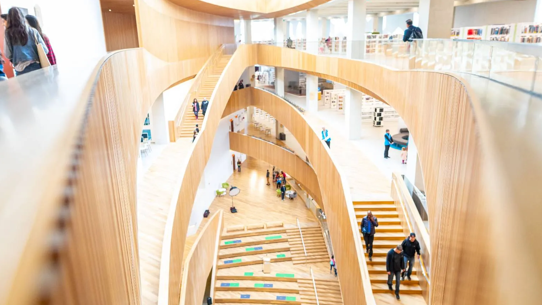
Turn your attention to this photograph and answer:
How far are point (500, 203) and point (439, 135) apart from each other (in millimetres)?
4462

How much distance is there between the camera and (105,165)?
8.23ft

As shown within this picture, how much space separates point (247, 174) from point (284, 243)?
28.8 ft

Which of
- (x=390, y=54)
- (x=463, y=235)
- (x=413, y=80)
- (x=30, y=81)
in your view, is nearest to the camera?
(x=30, y=81)

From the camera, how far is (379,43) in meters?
11.5

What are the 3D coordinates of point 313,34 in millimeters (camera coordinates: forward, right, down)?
(23434, 2476, -6929)

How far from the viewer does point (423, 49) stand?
28.5ft

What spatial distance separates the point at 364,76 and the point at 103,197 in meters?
12.0

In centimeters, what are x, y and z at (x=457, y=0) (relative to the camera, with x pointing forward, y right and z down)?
(2302, 1060, -864)

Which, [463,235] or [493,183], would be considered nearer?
[493,183]

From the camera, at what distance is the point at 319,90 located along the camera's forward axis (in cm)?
3617

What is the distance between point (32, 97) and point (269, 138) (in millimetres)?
26784

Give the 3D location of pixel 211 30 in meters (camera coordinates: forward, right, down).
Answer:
(24.02, -3.61, -7.39)

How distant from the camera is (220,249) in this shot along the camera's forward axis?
19.0 meters

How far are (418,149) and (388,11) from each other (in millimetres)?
27001

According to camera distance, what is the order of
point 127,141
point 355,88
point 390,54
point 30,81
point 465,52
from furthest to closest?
point 355,88 → point 390,54 → point 465,52 → point 127,141 → point 30,81

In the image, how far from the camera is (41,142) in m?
1.20

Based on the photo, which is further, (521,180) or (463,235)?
(463,235)

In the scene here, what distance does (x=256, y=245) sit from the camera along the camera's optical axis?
19.4m

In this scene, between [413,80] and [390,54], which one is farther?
[390,54]

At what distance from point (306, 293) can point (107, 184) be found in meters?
15.2

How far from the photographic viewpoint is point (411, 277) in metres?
10.0

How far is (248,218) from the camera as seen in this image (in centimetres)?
2151
